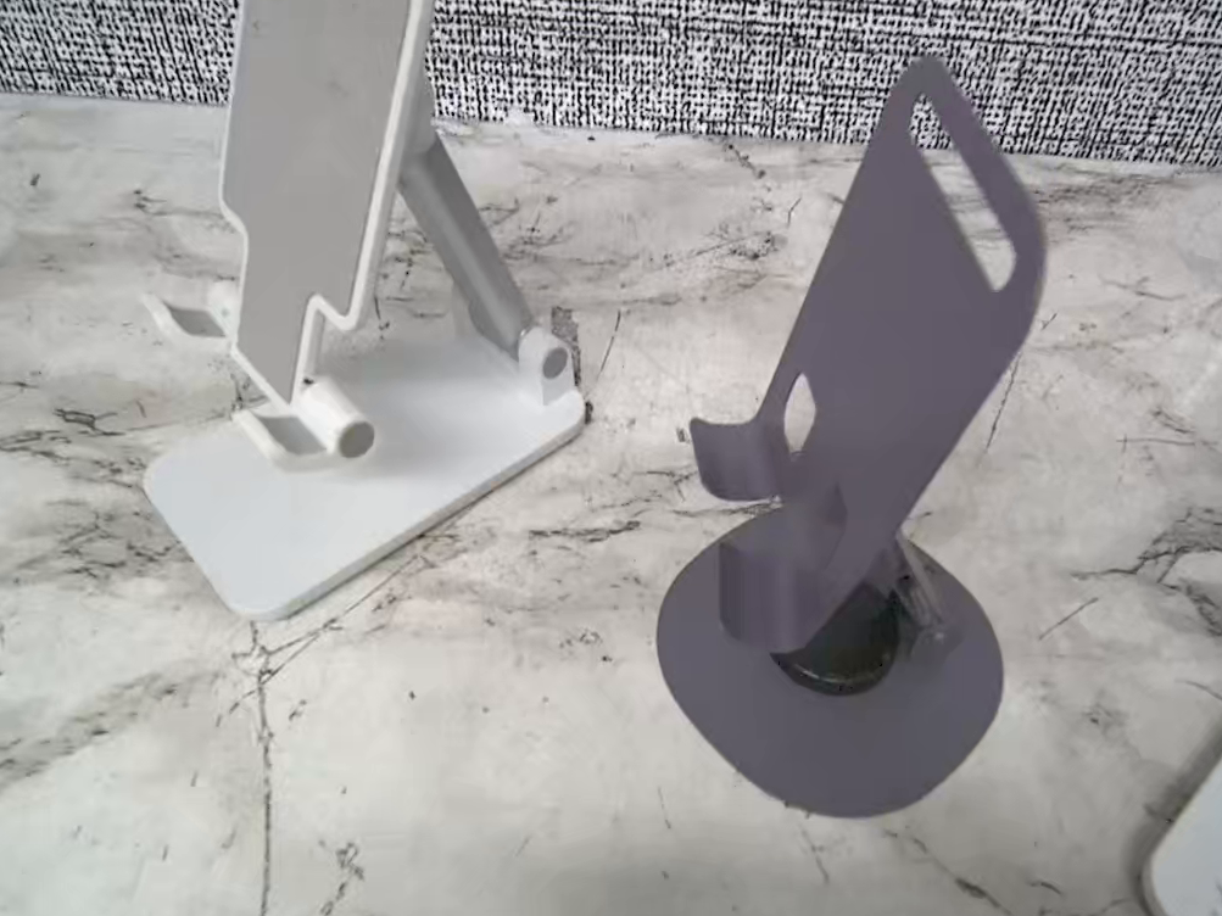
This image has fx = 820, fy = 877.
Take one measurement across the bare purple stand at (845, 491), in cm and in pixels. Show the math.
Real size ≈ 13.1 cm
Opposite edges: (813, 812), (884, 104)
Size in the image = √((884 − 813)² + (812 − 104)²) = 712 px
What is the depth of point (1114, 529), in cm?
23.6
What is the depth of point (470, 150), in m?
0.346
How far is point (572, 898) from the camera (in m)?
0.168
